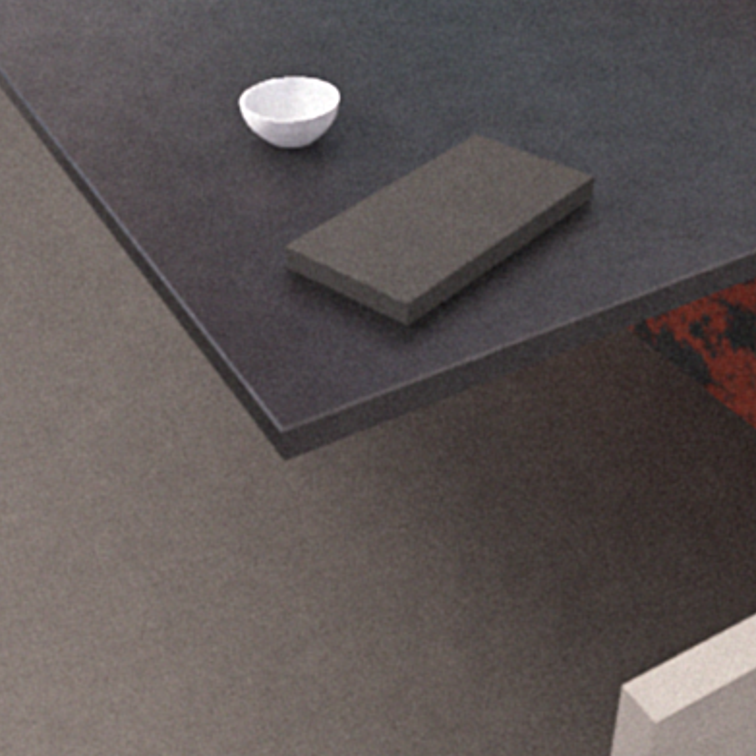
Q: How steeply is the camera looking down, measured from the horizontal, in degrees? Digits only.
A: 38
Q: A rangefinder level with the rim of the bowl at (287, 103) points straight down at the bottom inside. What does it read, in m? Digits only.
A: 0.033
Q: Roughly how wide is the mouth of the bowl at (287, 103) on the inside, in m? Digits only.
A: 0.088
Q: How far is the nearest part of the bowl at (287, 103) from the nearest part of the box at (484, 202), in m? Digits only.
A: 0.116
